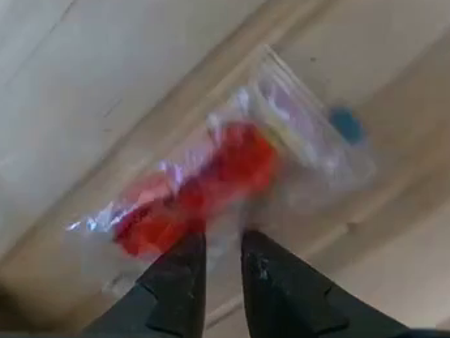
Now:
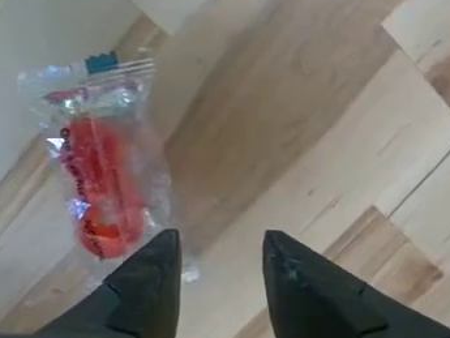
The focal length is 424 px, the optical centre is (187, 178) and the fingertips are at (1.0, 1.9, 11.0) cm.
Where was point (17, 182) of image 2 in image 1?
[204, 81]
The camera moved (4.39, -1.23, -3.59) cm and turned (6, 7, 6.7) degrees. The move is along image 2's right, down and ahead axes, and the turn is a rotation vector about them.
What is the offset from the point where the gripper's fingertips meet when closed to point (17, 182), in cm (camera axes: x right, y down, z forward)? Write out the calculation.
In image 1: (204, 81)
Lens distortion: small
Corrected for the turn = (204, 81) rotated by (-6, -7, -6.7) degrees = (144, 128)
Parallax in x = 144 - 17 = 127 px
Pixels from centre = 144 - 187 = -43 px
Depth = (focal length * move right - pixels from centre * move ahead) / parallax = (424 * 4.39 - (-43) * (-3.59)) / 127 = (1861.36 - 154.37) / 127 = 1706.99 / 127 = 13.4 cm
Right of the camera = (x - centre x) * depth / focal length = (17 - 187) * 13.4 / 424 = -5.4 cm
Down from the camera = (y - centre y) * depth / focal length = (182 - 178) * 13.4 / 424 = 0.1 cm
From the fingertips = (right, down, depth) - fingertips = (-5.4, 0.1, 13.4) - (1.0, 1.9, 11.0) = (-6.4, -1.8, 2.4) cm
Would closing now pinch that exact spot? no
